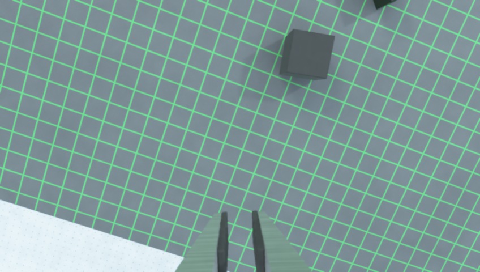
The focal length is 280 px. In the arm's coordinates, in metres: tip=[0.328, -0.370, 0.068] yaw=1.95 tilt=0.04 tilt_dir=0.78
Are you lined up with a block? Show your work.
Block: at (307, 55)
Going straight down, the gripper lands at: (235, 164)
Error right in the picture: about 0.051 m
Error up in the picture: about 0.082 m
Picture right, in the arm's axes = (cos(yaw), sin(yaw)) = (cos(1.95), sin(1.95)) = (-0.370, 0.929)
Picture up, in the arm's axes = (-sin(yaw), cos(yaw)) = (-0.929, -0.370)
Move = error right * picture right + error up * picture up = 0.051 * (-0.370, 0.929) + 0.082 * (-0.929, -0.370) = (-0.095, 0.017) m
Goal = tip + move = (0.328, -0.370) + (-0.095, 0.017) = (0.233, -0.353) m
Distance to move = sqrt((-0.095)^2 + 0.017^2) = 0.097 m
Lined up (within 0.02 m)? 0.097 >= 0.02, so no
